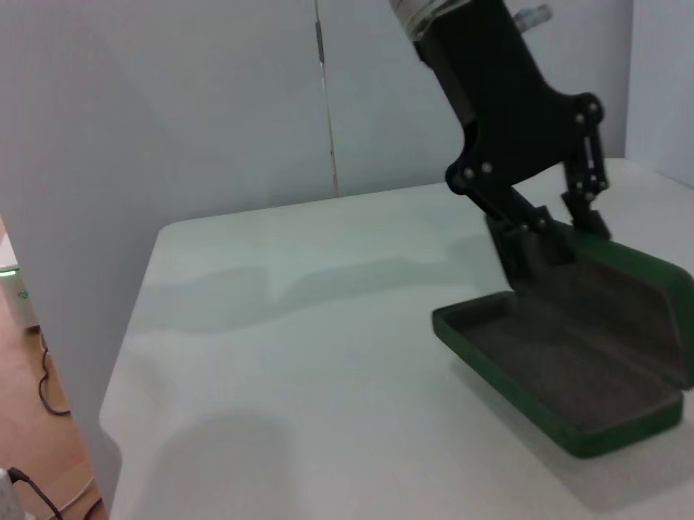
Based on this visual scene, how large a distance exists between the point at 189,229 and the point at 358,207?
201 mm

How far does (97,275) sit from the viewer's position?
82.7 cm

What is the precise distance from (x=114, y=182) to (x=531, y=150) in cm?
56.3

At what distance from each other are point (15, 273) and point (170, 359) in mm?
1917

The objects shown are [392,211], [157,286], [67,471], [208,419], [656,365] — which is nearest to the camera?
[656,365]

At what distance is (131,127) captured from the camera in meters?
0.75

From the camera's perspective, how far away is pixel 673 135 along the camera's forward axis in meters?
0.74

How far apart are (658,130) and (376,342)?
18.41 inches

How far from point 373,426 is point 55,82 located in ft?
1.76

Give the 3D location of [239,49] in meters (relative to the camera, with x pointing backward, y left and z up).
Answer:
(-0.734, 0.128, 0.237)

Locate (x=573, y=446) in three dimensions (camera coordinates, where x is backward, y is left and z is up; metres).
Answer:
(-0.351, -0.116, -0.098)

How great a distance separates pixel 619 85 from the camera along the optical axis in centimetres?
82.1

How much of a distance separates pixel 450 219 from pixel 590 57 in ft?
0.91

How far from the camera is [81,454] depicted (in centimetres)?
166.4

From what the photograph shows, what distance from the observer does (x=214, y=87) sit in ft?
2.46

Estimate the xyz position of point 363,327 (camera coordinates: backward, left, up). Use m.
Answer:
(-0.541, -0.008, -0.054)

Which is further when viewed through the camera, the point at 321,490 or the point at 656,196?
the point at 656,196

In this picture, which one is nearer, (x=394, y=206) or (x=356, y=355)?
(x=356, y=355)

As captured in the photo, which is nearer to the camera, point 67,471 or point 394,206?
point 394,206

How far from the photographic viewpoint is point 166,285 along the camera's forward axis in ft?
2.10

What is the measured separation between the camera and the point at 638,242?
2.085 ft

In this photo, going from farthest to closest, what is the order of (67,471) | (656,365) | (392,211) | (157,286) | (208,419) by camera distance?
(67,471)
(392,211)
(157,286)
(208,419)
(656,365)

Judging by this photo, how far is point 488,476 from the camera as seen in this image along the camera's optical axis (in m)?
0.39
